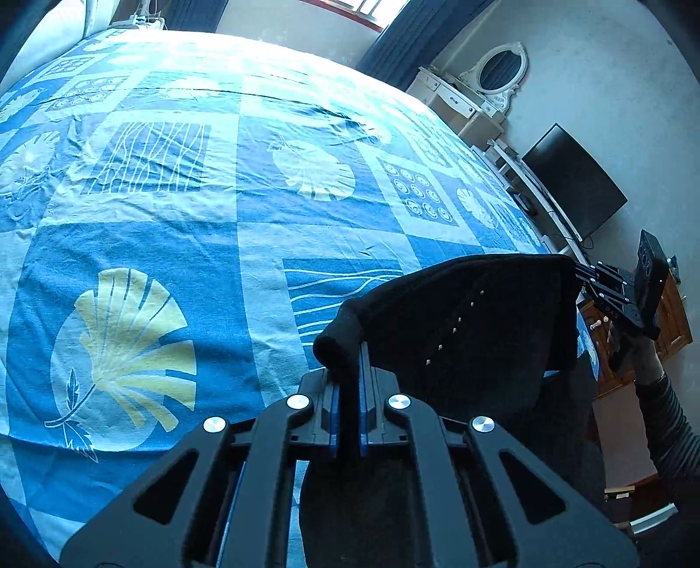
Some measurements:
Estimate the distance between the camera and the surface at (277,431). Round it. 6 centimetres
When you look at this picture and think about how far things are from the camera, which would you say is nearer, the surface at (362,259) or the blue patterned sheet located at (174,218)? the blue patterned sheet located at (174,218)
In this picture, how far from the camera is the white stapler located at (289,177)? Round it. no white stapler visible
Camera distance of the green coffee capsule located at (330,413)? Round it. not in frame
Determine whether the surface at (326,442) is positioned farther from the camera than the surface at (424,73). nope
